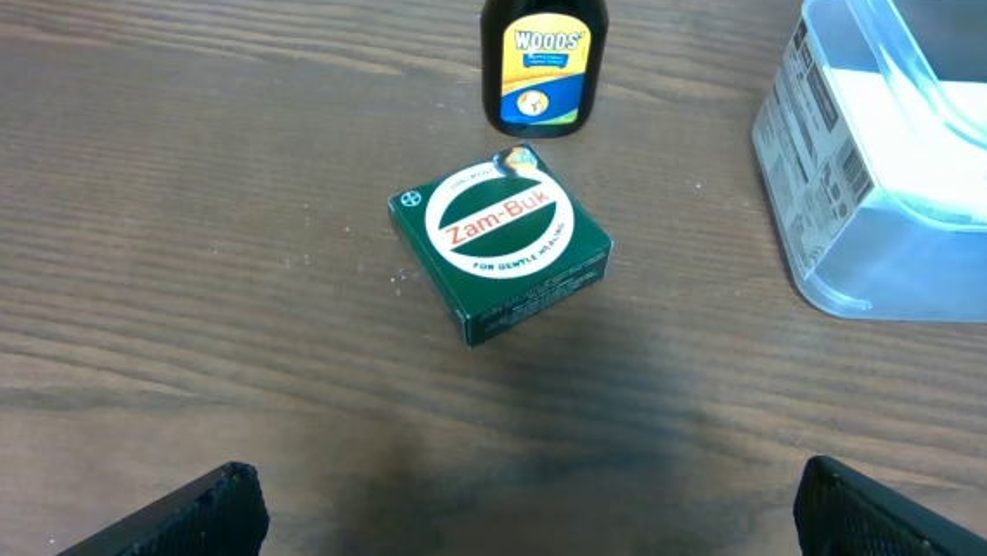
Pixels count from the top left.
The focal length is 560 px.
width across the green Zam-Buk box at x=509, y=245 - 0.063 m
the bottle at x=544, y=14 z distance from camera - 0.219 m
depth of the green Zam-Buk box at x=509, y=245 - 0.209 m
